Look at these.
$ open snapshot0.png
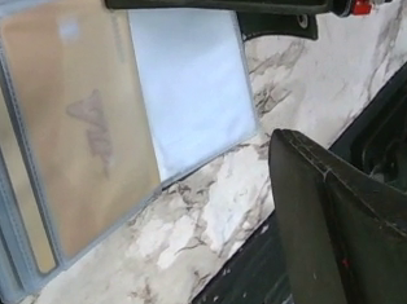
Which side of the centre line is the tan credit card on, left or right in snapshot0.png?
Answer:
left
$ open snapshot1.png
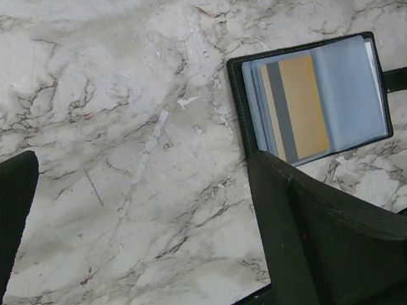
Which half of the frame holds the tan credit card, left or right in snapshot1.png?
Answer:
right
